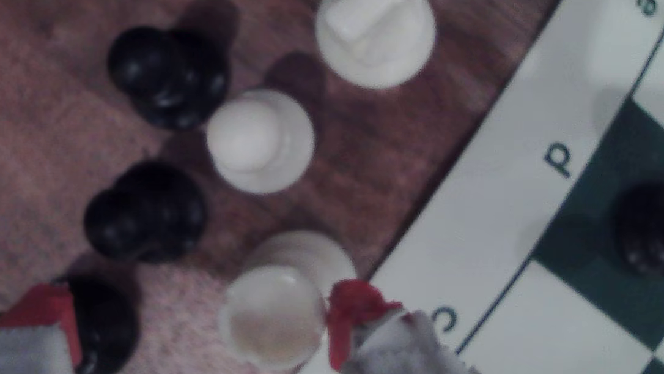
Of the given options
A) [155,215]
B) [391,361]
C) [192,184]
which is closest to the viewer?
[391,361]

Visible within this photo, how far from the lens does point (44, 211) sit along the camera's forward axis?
13.9 centimetres

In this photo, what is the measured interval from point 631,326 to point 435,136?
56 mm

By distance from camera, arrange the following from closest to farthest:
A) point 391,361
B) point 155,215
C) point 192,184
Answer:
point 391,361 → point 155,215 → point 192,184

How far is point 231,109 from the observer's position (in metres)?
0.110

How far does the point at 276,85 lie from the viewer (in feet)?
0.452

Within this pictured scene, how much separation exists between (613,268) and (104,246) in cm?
9.4

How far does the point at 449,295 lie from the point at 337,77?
0.045m

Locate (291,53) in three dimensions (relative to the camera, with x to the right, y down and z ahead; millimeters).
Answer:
(-7, -25, 138)

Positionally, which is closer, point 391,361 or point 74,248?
point 391,361

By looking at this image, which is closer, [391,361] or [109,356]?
[391,361]

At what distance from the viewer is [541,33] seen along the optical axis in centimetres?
13.6

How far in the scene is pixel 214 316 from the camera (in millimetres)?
139

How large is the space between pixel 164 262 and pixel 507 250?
6.3 centimetres

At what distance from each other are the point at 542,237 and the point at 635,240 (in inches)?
0.75

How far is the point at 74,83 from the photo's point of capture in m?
0.139

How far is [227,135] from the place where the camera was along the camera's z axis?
11.0cm

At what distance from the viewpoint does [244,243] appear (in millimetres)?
139

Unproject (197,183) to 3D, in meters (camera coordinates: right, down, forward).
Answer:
(-0.025, -0.001, 0.139)

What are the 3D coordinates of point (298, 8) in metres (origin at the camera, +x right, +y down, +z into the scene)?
(-0.006, -0.033, 0.137)

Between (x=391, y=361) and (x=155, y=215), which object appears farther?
(x=155, y=215)

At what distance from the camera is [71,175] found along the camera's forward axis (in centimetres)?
13.9

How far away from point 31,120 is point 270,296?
0.210ft
